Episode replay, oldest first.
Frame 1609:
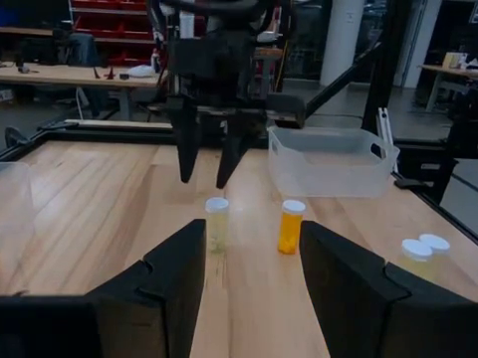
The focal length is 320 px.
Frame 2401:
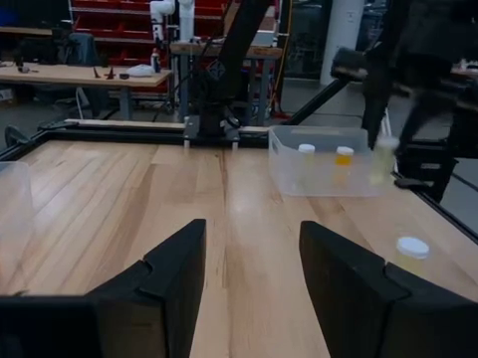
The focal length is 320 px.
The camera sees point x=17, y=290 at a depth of 29.4 cm.
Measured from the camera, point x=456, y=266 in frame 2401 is 39.4 cm away.
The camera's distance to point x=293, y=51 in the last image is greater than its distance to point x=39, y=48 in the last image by 193.9 cm.
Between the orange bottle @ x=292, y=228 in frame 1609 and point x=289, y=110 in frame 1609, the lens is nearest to point x=289, y=110 in frame 1609.
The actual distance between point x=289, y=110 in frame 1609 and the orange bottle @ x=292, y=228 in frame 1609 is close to 14.4 cm.
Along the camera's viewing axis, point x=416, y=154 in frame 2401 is 72.2 cm out.
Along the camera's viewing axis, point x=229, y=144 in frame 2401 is 72.7 cm out.
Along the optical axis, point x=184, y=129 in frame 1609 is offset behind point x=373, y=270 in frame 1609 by 26.4 cm.
